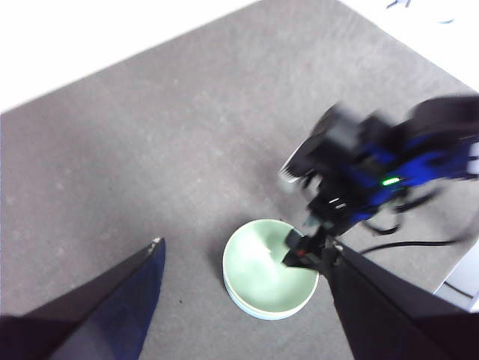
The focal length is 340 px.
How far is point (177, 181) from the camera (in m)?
0.638
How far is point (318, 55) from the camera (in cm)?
87.2
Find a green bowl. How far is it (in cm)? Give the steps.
Position in the image: (272, 290)
Endpoints: (242, 225), (290, 315)
Size in pixels = √((290 − 242)² + (315 − 225)²) = 102 px
Physical size ≈ 14.6 cm
Distance from the camera = focal length × physical size ÷ size in pixels = 340 × 14.6 ÷ 102 = 48.7 cm
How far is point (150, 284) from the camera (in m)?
0.112
